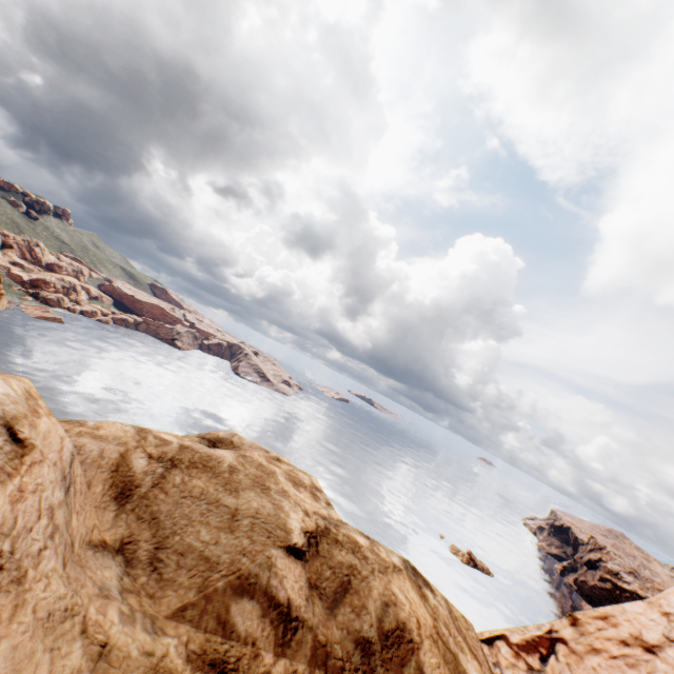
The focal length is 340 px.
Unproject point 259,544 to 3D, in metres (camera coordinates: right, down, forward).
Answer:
(-0.80, 2.16, 3.50)

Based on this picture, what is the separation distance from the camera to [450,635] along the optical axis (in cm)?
360

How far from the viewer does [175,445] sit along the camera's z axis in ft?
15.8

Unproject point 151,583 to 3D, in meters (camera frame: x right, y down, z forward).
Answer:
(-1.64, 2.18, 2.97)

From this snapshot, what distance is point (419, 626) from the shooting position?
345 cm

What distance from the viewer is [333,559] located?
148 inches

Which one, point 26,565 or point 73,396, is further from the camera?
point 73,396

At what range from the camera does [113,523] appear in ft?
11.3

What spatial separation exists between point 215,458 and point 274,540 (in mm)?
1679

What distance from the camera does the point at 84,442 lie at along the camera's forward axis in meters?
4.00

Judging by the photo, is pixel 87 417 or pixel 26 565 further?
pixel 87 417

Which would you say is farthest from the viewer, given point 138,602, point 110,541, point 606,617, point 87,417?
point 87,417

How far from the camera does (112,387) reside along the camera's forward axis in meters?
77.2

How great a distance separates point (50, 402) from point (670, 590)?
98.7 m

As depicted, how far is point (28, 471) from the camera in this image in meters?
2.47

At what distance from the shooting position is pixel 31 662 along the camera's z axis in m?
1.82

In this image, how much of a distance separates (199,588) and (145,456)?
1.95 metres

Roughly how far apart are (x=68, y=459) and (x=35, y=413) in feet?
1.64

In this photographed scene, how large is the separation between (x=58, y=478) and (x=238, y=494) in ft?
6.86

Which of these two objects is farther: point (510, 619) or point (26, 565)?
point (510, 619)

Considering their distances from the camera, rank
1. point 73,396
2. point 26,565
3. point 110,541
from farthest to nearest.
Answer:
point 73,396
point 110,541
point 26,565

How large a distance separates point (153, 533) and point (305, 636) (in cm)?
181

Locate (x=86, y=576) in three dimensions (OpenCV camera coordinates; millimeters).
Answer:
(-1886, 1807, 2541)
